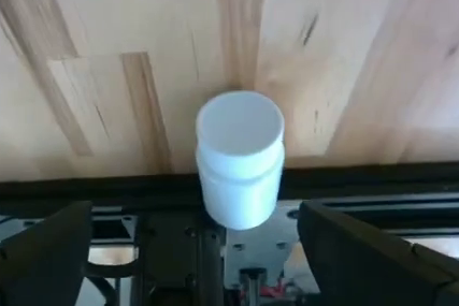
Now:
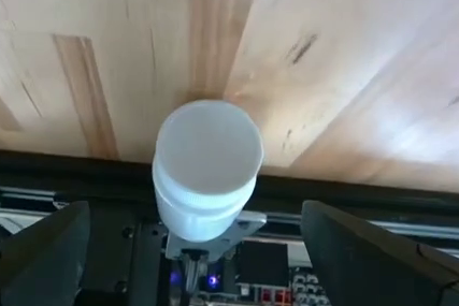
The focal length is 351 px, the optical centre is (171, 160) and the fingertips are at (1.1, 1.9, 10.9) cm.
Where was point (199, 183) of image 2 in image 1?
[233, 149]
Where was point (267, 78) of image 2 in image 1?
[286, 62]
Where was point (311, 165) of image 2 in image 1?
[345, 149]
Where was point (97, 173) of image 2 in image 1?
[156, 184]
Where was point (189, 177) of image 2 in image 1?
[225, 147]
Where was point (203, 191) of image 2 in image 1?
[238, 154]
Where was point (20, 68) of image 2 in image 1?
[96, 91]
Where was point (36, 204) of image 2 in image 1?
[111, 227]
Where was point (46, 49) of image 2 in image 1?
[116, 69]
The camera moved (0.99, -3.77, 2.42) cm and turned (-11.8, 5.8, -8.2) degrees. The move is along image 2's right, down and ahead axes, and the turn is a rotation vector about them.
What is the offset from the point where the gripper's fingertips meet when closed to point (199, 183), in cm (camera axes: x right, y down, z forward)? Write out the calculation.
Match in image 1: (233, 149)
Lens distortion: small
Corrected for the turn = (233, 149) rotated by (11.8, -5.8, 8.2) degrees = (204, 83)
Parallax in y = 83 − 183 = -100 px
Pixels from centre = 83 − 160 = -77 px
Depth = (focal length × move down − pixels from centre × move ahead) ÷ parallax = (351 × (-3.77) − (-77) × 2.42) ÷ (-100) = (-1323.27 − (-186.34)) ÷ (-100) = -1136.93 ÷ (-100) = 11.4 cm
Right of the camera = (x − centre x) × depth ÷ focal length = (199 − 171) × 11.4 ÷ 351 = 0.9 cm
Down from the camera = (y − centre y) × depth ÷ focal length = (183 − 160) × 11.4 ÷ 351 = 0.7 cm
From the fingertips = (right, down, depth) − fingertips = (0.9, 0.7, 11.4) − (1.1, 1.9, 10.9) = (-0.2, -1.2, 0.5) cm
Between the fingers? maybe
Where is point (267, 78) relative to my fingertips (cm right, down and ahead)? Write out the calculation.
Match in image 1: (286, 62)
Lens distortion: small
Corrected for the turn = (286, 62) rotated by (11.8, -5.8, 8.2) degrees = (274, -1)
Parallax in y = -1 − 78 = -79 px
Pixels from centre = -1 − 160 = -161 px
Depth = (focal length × move down − pixels from centre × move ahead) ÷ parallax = (351 × (-3.77) − (-161) × 2.42) ÷ (-79) = (-1323.27 − (-389.62)) ÷ (-79) = -933.65 ÷ (-79) = 11.8 cm
Right of the camera = (x − centre x) × depth ÷ focal length = (267 − 171) × 11.8 ÷ 351 = 3.2 cm
Down from the camera = (y − centre y) × depth ÷ focal length = (78 − 160) × 11.8 ÷ 351 = -2.8 cm
From the fingertips = (right, down, depth) − fingertips = (3.2, -2.8, 11.8) − (1.1, 1.9, 10.9) = (2.1, -4.7, 0.9) cm
Between the fingers? no
